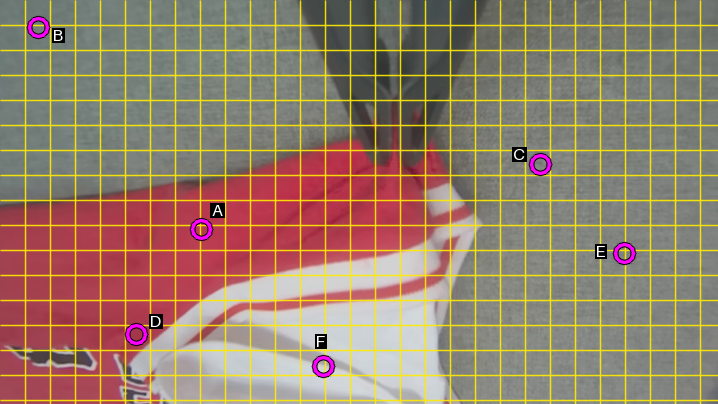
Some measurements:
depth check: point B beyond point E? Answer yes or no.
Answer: yes
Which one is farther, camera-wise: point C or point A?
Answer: point A
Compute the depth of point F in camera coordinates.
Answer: approx. 15.7 cm
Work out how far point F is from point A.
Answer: approx. 7.0 cm
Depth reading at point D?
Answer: approx. 19.1 cm
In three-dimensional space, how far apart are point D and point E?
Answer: approx. 20.6 cm
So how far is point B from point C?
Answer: approx. 18.0 cm
